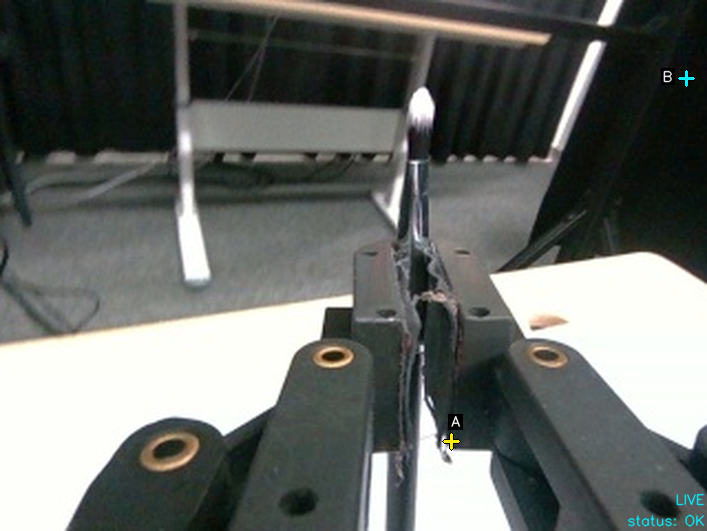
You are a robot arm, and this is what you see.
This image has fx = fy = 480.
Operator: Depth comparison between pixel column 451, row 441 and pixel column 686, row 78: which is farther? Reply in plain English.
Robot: Looks like pixel column 686, row 78.
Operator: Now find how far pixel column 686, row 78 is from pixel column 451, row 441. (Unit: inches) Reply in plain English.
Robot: Looks like 56.6 in.
